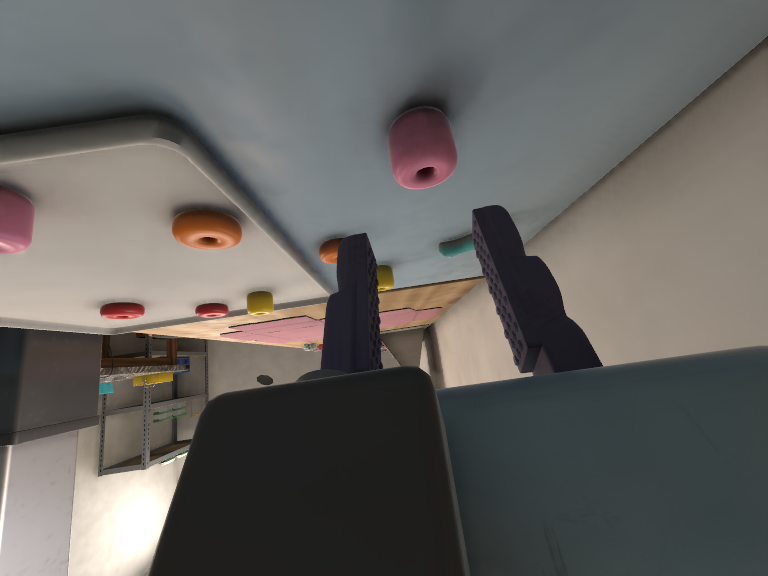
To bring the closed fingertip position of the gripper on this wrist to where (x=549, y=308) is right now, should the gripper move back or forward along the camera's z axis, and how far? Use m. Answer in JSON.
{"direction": "back", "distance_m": 0.042}

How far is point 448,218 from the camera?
0.738ft

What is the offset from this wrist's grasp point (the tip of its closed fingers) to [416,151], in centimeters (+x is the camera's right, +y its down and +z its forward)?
(1.6, -3.5, -0.4)

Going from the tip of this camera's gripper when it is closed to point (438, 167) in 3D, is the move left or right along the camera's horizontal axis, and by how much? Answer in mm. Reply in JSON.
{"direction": "right", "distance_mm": 26}

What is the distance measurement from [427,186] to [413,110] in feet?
0.098

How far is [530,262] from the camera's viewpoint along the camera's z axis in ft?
0.281

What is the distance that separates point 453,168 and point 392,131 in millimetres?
29

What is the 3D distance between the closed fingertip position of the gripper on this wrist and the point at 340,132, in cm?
5.1

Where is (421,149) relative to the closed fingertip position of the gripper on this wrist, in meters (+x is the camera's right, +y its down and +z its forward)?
(0.018, -0.035, -0.005)

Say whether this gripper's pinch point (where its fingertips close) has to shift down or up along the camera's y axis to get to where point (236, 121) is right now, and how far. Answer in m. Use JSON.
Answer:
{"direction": "up", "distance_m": 0.046}

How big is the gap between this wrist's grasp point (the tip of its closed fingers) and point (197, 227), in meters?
0.099

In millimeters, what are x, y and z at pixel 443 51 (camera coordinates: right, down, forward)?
(19, -76, 98)

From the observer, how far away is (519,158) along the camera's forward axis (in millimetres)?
163

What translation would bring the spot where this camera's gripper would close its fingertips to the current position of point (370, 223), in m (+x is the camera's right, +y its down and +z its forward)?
(-0.005, -0.029, 0.096)

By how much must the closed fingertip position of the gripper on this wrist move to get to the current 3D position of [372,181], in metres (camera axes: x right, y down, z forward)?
(-0.002, -0.041, 0.046)

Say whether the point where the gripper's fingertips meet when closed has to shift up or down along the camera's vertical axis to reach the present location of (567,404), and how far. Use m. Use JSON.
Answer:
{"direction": "down", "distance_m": 0.035}

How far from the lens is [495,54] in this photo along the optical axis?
102 millimetres

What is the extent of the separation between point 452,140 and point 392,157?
2.4 centimetres

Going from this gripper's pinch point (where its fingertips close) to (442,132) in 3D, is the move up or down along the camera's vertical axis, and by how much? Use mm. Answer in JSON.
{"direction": "up", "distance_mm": 43}

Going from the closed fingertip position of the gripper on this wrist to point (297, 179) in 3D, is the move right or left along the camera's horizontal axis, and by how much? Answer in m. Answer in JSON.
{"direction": "left", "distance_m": 0.039}
